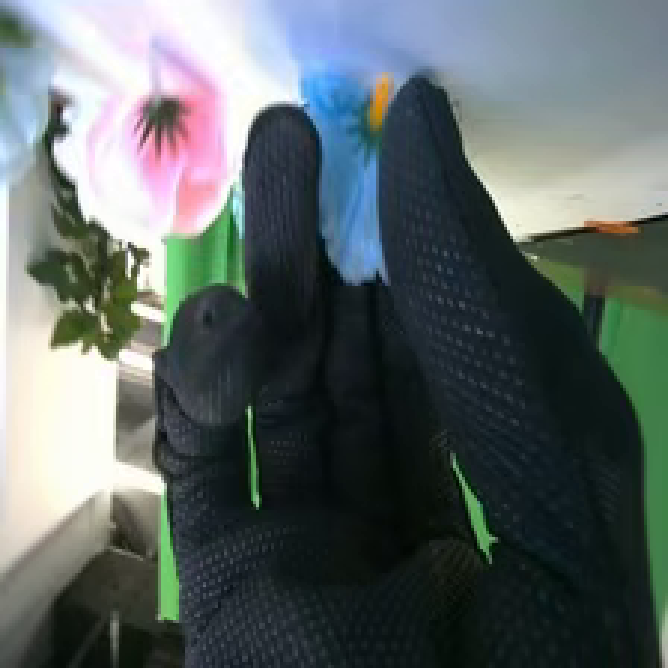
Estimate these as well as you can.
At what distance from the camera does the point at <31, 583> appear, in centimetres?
266.5 cm
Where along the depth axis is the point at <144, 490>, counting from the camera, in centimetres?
330.1 cm
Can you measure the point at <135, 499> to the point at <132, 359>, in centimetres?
78.1 cm
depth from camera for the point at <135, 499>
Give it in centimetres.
330.3 cm
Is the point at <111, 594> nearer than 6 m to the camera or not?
yes
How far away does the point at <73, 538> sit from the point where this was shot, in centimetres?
298.5 cm
